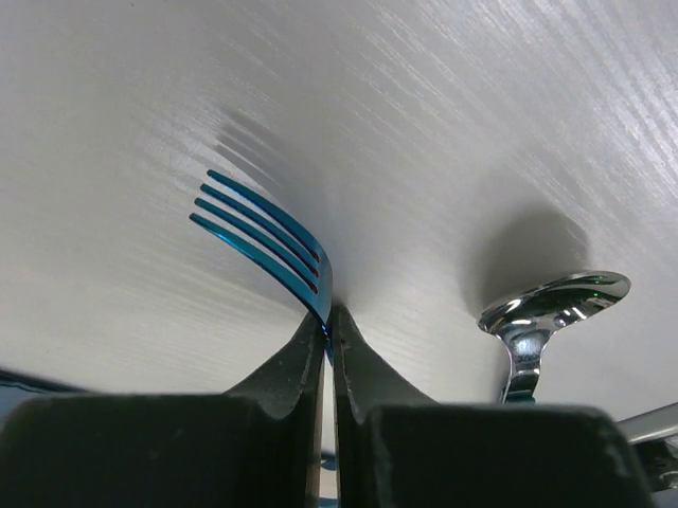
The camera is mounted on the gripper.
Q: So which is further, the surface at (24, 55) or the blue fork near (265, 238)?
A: blue fork near (265, 238)
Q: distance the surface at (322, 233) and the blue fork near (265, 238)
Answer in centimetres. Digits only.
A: 1.8
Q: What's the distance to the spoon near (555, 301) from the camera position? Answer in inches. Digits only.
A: 5.1
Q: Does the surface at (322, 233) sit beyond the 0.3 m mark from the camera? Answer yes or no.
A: No.
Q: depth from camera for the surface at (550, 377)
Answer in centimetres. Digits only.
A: 18.6
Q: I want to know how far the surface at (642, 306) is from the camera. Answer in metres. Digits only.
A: 0.150
